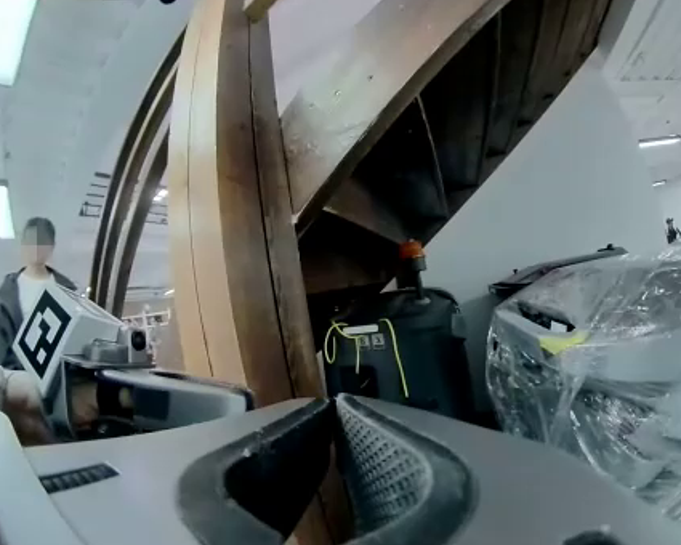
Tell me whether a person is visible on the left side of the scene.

Yes, a person in a dark jacket is visible on the left.

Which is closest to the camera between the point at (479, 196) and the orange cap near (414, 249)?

The orange cap near (414, 249).

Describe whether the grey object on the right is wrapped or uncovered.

It is wrapped in clear plastic.

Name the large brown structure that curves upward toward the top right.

A wooden staircase.

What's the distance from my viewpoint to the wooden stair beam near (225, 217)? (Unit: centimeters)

29.9 cm.

